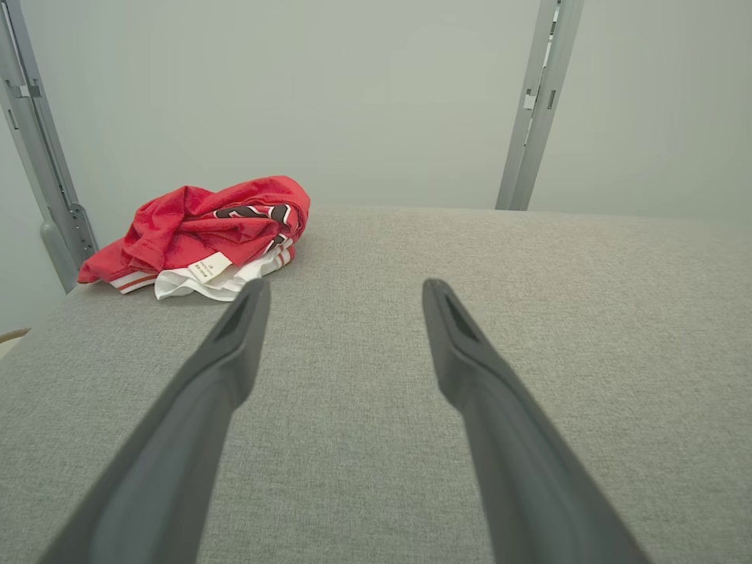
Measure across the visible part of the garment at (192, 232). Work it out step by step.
True span ≈ 20.9 cm
Edges: (100, 249), (308, 212)
Apparent span = √((308 − 100)² + (249 − 212)²) = 211 px
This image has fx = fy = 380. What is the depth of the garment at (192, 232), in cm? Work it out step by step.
Depth = focal length × true span ÷ apparent span = 380 × 20.9 ÷ 211 = 37.6 cm
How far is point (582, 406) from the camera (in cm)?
25.2
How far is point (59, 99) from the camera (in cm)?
78.2
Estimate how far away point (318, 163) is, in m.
0.83
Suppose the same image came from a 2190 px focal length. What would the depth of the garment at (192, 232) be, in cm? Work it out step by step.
Depth = focal length × true span ÷ apparent span = 2190 × 20.9 ÷ 211 = 216.9 cm
